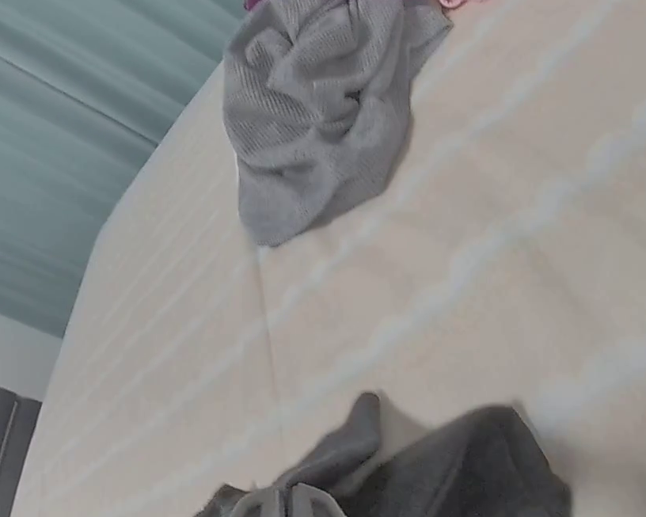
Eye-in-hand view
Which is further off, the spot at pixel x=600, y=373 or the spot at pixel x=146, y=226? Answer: the spot at pixel x=146, y=226
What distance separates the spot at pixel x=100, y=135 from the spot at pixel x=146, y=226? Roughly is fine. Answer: 104 cm
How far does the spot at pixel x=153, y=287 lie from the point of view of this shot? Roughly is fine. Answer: 56 cm
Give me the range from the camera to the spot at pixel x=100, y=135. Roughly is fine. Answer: 154 cm
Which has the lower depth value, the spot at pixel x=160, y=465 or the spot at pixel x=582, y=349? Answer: the spot at pixel x=582, y=349
